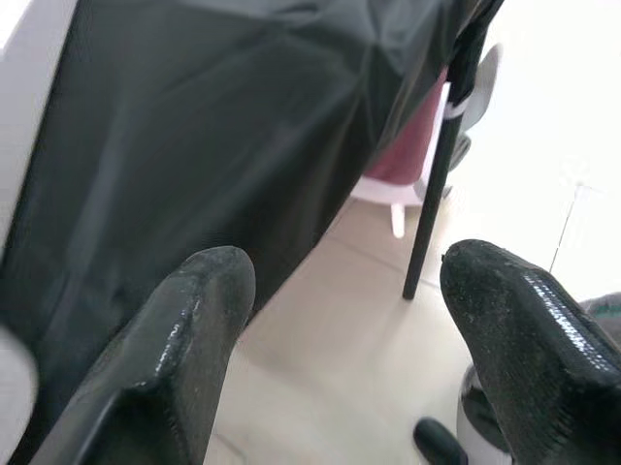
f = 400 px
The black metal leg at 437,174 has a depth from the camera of 0.65 meters.
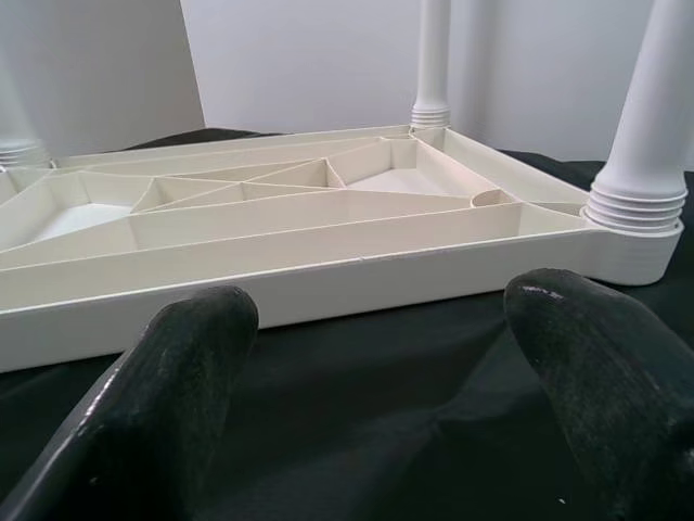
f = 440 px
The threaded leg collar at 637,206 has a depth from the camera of 0.22 meters.
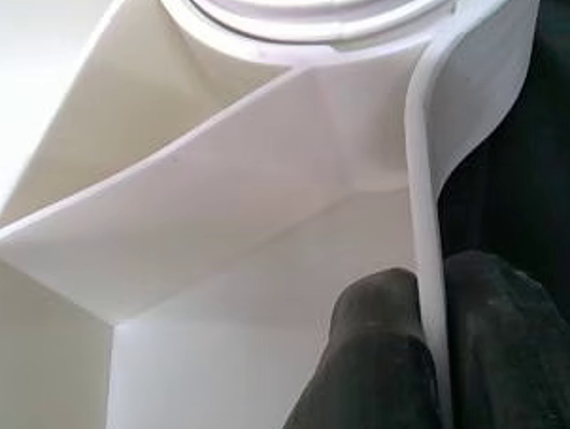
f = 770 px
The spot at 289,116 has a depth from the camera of 0.12 meters.
